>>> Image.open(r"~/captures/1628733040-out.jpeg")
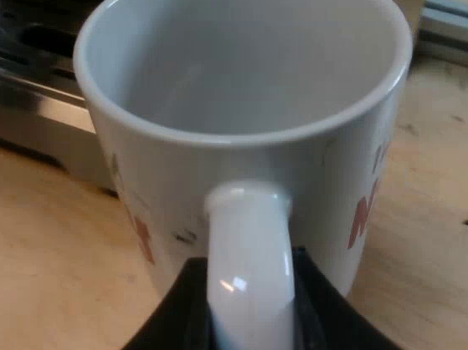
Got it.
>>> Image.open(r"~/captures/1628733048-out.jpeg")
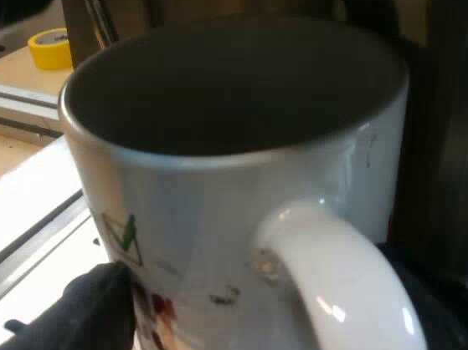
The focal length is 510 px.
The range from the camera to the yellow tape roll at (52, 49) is 52.8 centimetres.
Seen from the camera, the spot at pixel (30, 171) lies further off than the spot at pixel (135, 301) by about 17.4 centimetres.
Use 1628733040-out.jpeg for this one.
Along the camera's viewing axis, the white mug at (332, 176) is 11.8 centimetres out.
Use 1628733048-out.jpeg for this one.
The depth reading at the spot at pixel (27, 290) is 20.8 centimetres.
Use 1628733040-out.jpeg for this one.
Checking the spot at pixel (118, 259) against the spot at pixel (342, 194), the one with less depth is the spot at pixel (342, 194).
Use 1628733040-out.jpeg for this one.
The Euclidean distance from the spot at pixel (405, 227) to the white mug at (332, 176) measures 19.2 centimetres.
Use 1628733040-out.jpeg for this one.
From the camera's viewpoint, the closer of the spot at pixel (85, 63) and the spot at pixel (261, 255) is the spot at pixel (261, 255).
